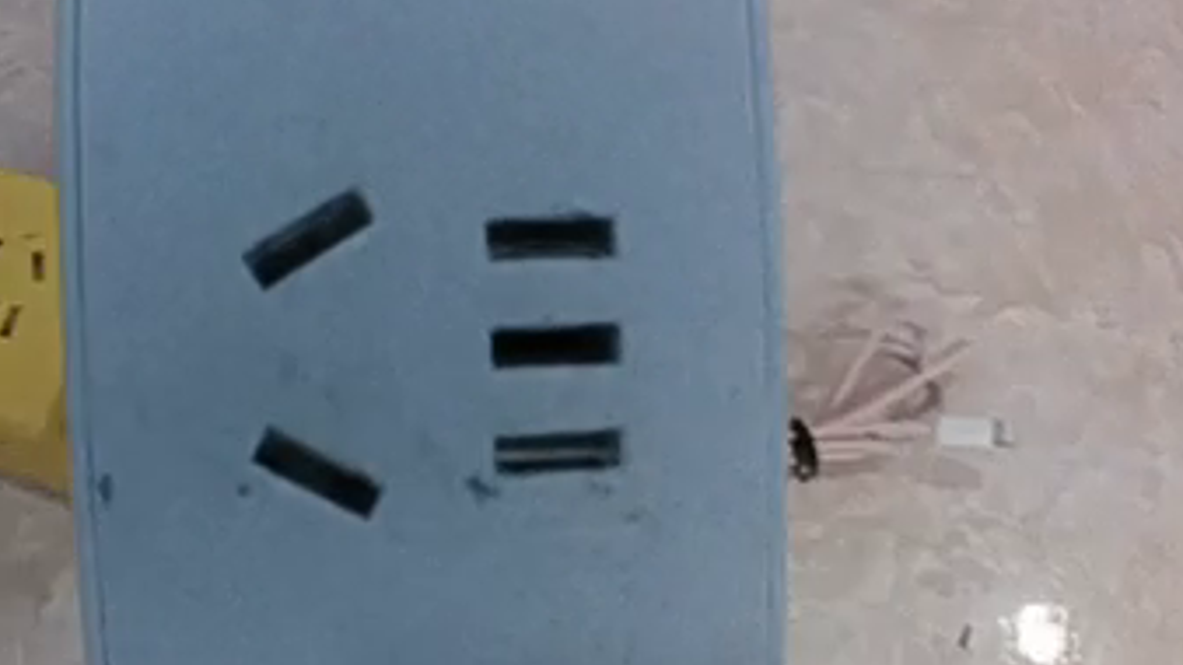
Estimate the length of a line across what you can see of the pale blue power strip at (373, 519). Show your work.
Actual span ≈ 4.2 cm
Edges: (78, 519), (782, 519)
Span in pixels = 782 - 78 = 704 px
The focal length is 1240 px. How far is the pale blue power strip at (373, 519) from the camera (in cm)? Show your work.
Depth = focal length * actual span / span in pixels = 1240 * 4.2 / 704 = 7.4 cm
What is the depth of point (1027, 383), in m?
0.33
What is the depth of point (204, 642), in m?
0.07
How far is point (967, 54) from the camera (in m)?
0.37
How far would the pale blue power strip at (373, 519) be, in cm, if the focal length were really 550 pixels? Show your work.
Depth = focal length * actual span / span in pixels = 550 * 4.2 / 704 = 3.3 cm
